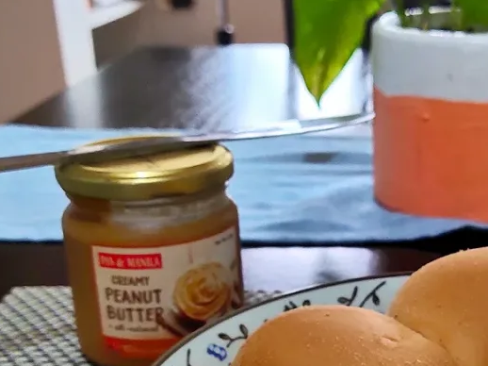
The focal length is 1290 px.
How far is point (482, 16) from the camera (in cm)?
59.1
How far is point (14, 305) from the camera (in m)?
0.566
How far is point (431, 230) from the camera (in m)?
0.615
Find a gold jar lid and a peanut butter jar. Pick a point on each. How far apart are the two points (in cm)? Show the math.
Gold jar lid: at (147, 174), depth ≈ 48.4 cm
Peanut butter jar: at (149, 251), depth ≈ 48.7 cm
Gap in the image plane ≈ 2.9 cm
Depth gap = 48.7 − 48.4 = 0.3 cm
Distance = √(gap in the image plane² + depth gap²) = √(2.9² + 0.3²) = 2.9 cm
